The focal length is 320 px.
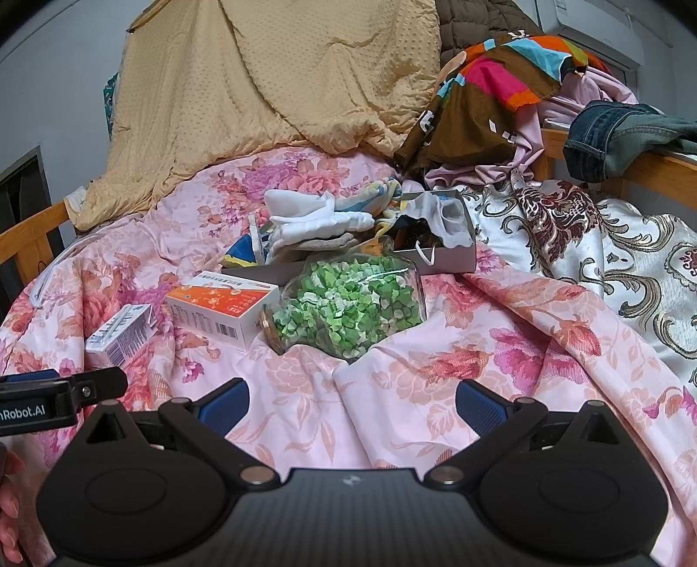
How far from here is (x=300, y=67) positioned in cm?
82.1

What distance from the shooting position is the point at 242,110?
2.546 feet

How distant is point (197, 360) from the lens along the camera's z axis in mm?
299

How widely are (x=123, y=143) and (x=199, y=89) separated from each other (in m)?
0.36

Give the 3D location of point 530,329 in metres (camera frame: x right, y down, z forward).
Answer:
(0.169, 0.025, 0.274)

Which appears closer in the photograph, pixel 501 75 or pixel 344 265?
pixel 344 265

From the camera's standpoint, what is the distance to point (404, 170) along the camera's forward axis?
29.76 inches

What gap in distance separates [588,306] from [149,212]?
34.34 inches

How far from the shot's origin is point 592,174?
0.33 meters

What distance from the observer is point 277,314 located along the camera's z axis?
0.32 meters

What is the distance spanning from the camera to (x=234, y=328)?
0.31m

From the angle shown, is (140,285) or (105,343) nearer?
(105,343)

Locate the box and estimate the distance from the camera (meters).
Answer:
(462, 257), 0.348 meters

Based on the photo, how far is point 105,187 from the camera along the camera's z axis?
0.69m

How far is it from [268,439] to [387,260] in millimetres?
208

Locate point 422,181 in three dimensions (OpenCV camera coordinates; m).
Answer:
(0.159, -0.277, 0.693)

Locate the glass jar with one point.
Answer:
[349, 310]

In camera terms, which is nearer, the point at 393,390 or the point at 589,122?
the point at 393,390

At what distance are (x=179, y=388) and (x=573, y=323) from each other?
1.130 feet
